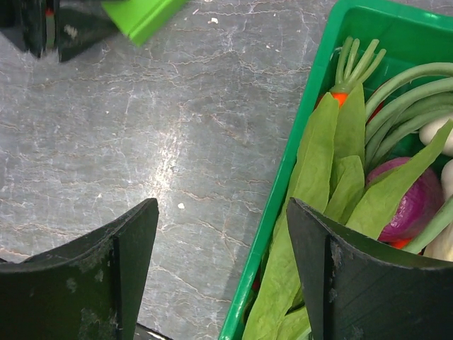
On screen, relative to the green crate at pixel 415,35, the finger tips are lower.
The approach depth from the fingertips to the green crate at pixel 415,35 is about 14.3 centimetres.
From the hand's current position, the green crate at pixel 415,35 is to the right.
